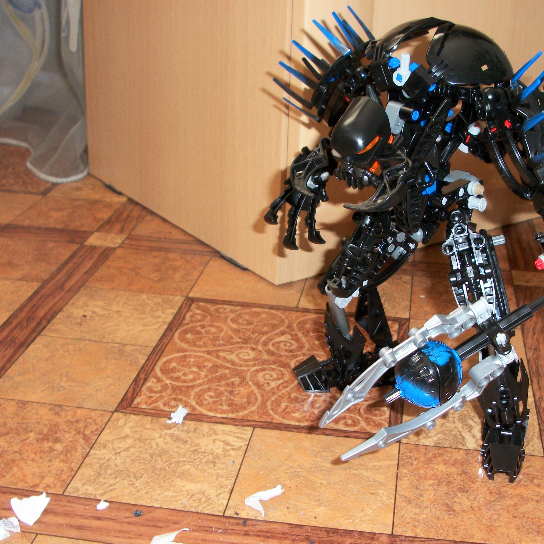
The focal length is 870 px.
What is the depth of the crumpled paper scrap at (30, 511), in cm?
42.8
